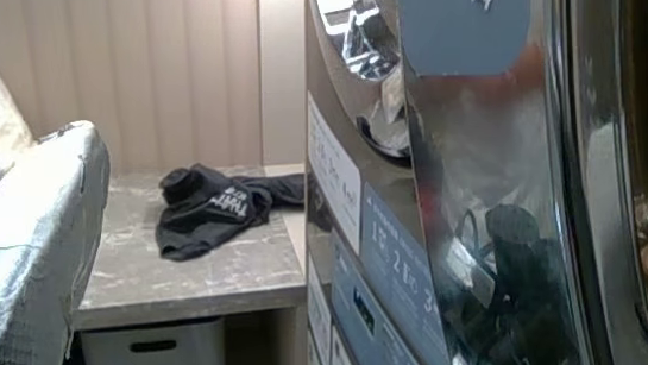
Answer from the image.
Point to the dark garment, then give the depth in cm.
(221, 205), 134.9 cm

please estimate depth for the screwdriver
This image doesn't seem to have a screwdriver in it.

